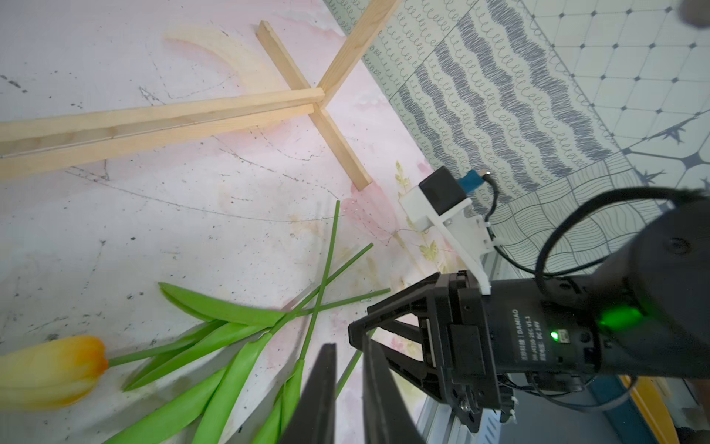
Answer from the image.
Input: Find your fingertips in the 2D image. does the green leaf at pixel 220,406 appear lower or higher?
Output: Lower.
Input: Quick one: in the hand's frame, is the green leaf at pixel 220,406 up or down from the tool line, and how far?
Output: Down: 10.6cm.
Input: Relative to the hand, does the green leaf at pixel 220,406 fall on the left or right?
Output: Left.
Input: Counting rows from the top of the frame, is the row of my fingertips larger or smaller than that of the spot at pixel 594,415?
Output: Smaller.
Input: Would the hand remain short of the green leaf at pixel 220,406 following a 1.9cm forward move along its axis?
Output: Yes.
